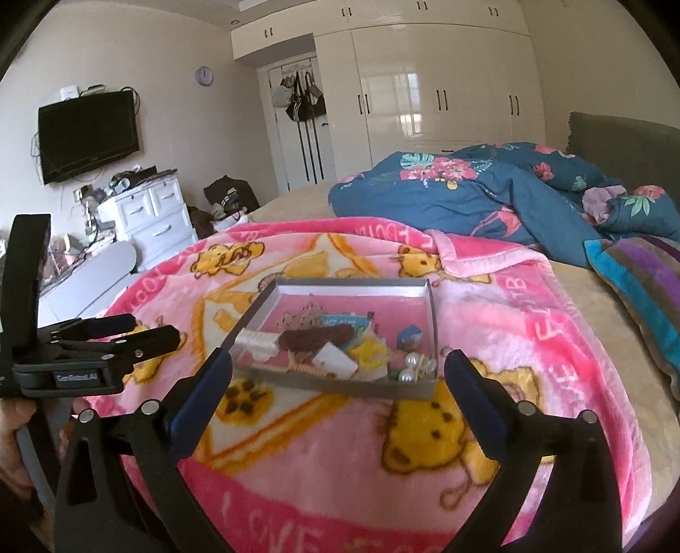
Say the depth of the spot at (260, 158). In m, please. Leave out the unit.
3.01

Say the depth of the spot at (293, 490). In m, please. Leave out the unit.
0.20

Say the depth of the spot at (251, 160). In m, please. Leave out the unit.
2.83

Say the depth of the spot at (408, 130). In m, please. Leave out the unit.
2.30

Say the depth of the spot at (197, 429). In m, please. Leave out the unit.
0.07

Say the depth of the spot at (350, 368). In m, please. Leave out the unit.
0.33

